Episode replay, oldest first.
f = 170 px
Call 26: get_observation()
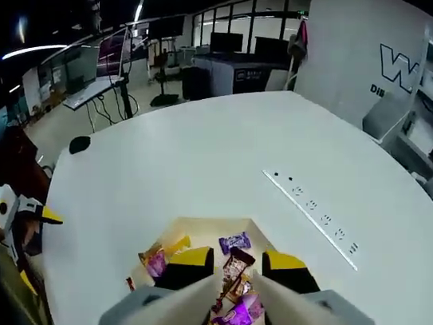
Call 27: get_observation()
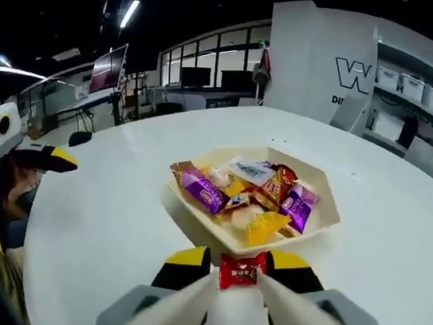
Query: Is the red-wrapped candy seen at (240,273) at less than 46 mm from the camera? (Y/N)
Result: N
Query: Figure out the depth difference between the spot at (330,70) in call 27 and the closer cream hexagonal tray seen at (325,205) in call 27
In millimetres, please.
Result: By about 1585 mm.
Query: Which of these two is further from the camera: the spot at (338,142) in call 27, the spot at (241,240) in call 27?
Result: Farther: the spot at (338,142) in call 27
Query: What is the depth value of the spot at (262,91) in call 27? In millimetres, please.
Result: Roughly 2492 mm from the viewpoint.
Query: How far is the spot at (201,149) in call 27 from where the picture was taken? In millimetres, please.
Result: 361 mm from the camera.
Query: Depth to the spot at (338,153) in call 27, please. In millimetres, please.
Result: 391 mm, roughly.
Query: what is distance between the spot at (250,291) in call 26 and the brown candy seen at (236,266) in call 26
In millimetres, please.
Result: Estimated: 39 mm.
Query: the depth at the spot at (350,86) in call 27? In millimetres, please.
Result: 1628 mm, roughly.
